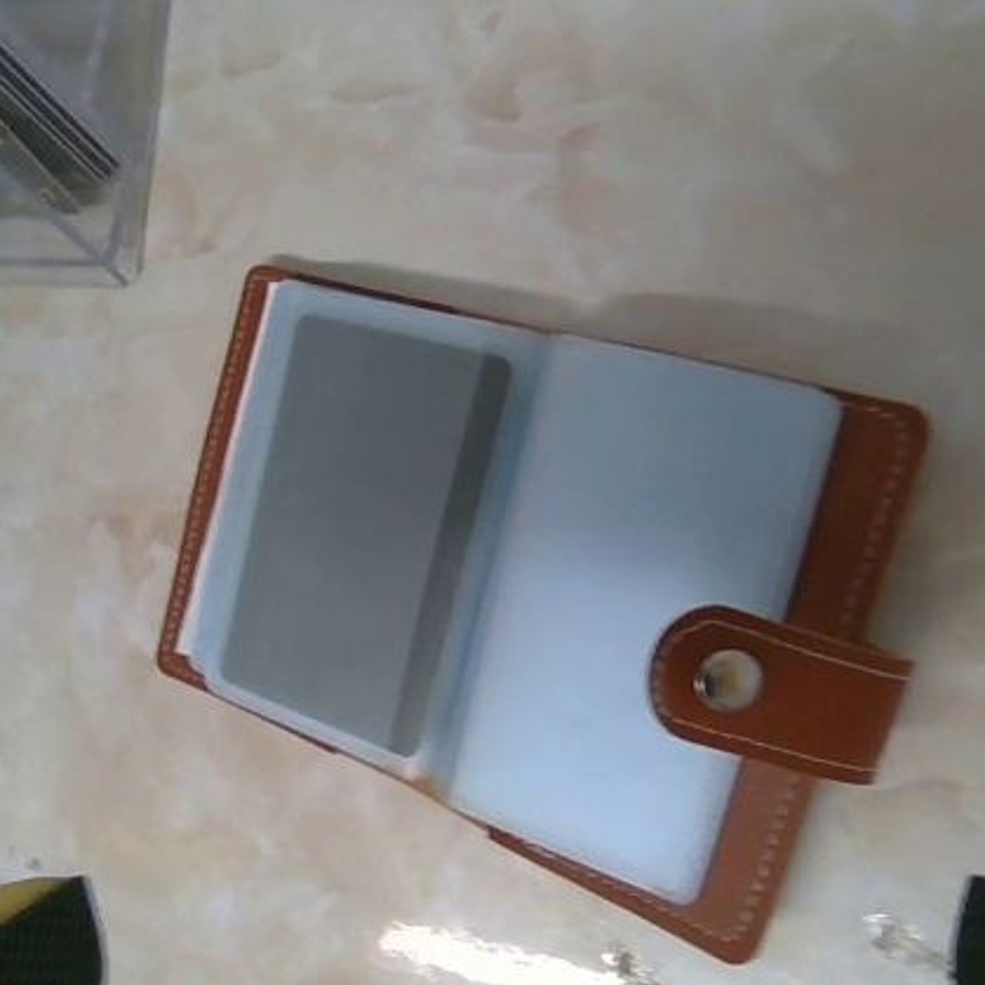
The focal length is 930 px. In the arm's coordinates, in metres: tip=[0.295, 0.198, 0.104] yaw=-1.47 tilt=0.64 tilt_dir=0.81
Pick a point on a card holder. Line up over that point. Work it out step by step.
Card holder: pixel (814, 718)
Spot straight below the gripper: (722, 780)
Gap right in the picture ≈ 0.018 m
Gap up in the picture ≈ 0.013 m
Picture right, in the arm's axes = (cos(yaw), sin(yaw)) = (cos(-1.47), sin(-1.47)) = (0.101, -0.995)
Picture up, in the arm's axes = (-sin(yaw), cos(yaw)) = (0.995, 0.101)
Move = gap right × picture right + gap up × picture up = 0.018 × (0.101, -0.995) + 0.013 × (0.995, 0.101) = (0.015, -0.017) m
New position = tip + move = (0.295, 0.198) + (0.015, -0.017) = (0.310, 0.181) m
Length of the move = √(0.015² + (-0.017)²) = 0.023 m
Lined up before the move (within 0.02 m)? 0.023 ≥ 0.02, so no
